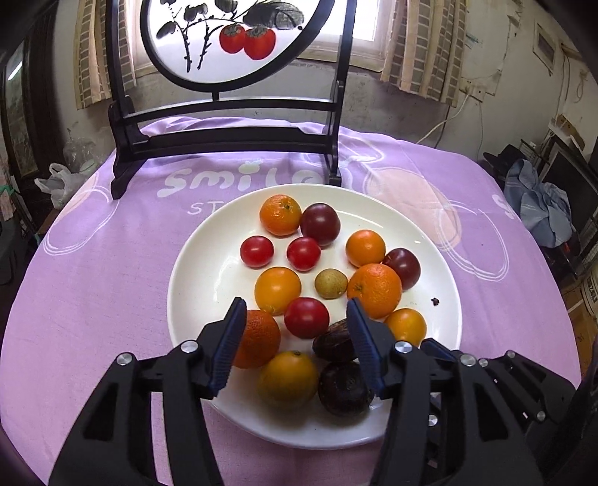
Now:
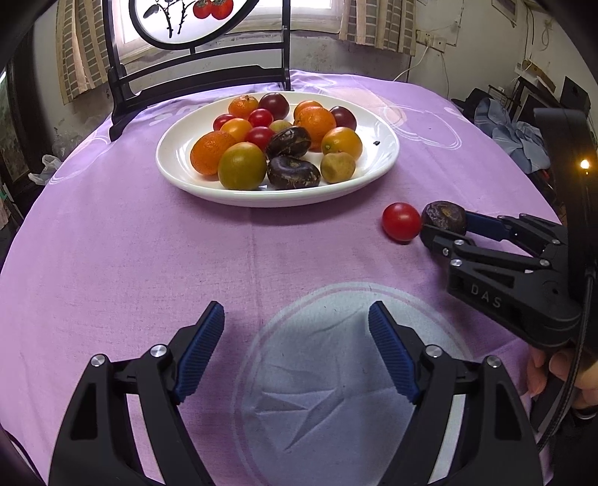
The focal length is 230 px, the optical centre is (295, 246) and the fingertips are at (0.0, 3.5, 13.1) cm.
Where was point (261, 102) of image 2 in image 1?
[305, 215]
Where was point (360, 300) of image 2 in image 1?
out of view
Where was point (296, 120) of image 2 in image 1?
[355, 286]
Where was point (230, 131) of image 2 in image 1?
[271, 291]
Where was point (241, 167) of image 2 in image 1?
[289, 392]
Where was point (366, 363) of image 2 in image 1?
out of view
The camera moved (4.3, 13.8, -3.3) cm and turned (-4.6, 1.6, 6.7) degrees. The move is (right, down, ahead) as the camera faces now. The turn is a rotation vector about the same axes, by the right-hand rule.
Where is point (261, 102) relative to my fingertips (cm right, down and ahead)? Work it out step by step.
Match in image 1: (305, 215)
Lens distortion: too large to triangulate
Depth by eye ≈ 24.8 cm
Right of the camera ≈ -4.4 cm
Down from the camera ≈ -18.1 cm
From the fingertips = (right, down, depth) - fingertips = (-4.4, -18.1, 24.8) - (0.0, 3.5, 13.1) = (-4.4, -21.6, 11.7) cm
Is that point where the fingertips would close? no
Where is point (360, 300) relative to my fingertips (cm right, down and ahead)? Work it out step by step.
Match in image 1: out of view, so can't triangulate
Depth by eye ≈ 13.8 cm
Right of the camera ≈ 4.1 cm
Down from the camera ≈ 3.4 cm
From the fingertips = (right, down, depth) - fingertips = (4.1, 3.4, 13.8) - (0.0, 3.5, 13.1) = (4.1, -0.1, 0.7) cm
Is that point where the fingertips would close? maybe
